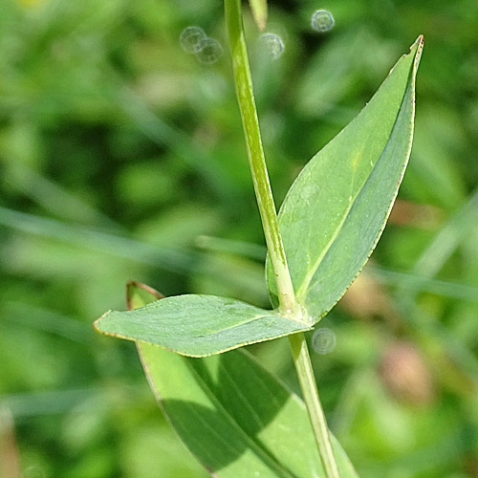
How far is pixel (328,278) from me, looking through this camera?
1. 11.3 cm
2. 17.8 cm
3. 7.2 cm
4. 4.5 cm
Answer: 2.
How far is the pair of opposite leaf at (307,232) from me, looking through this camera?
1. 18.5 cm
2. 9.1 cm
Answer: 1.
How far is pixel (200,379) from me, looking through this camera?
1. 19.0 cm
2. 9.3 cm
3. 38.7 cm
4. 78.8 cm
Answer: 1.
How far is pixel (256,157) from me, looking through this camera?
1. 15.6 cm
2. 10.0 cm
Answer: 1.
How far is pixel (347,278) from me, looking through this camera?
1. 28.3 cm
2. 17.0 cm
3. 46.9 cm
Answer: 2.
